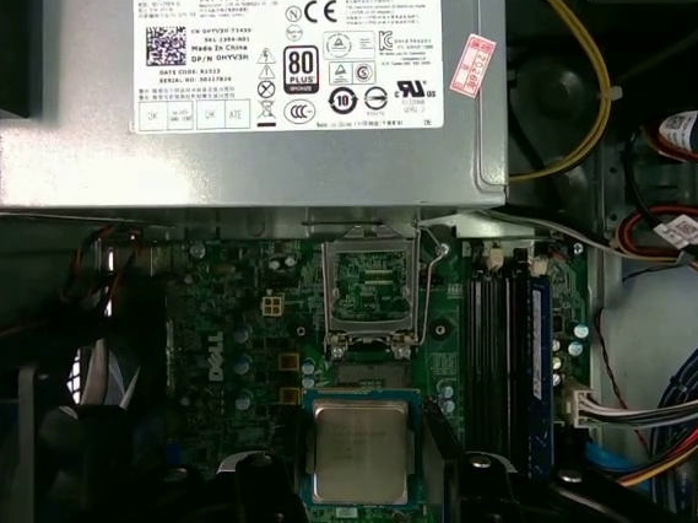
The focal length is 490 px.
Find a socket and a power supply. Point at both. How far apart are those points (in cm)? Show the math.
Socket: pixel (371, 281), depth ≈ 26.2 cm
Power supply: pixel (249, 70), depth ≈ 12.1 cm
Offset across the image ≈ 7.8 cm
Depth offset = 26.2 − 12.1 = 14.1 cm
Total distance = √(offset across the image² + depth offset²) = √(7.8² + 14.1²) = 16.1 cm
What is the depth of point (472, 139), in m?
0.121
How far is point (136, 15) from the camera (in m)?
0.121
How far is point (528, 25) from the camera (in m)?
0.250
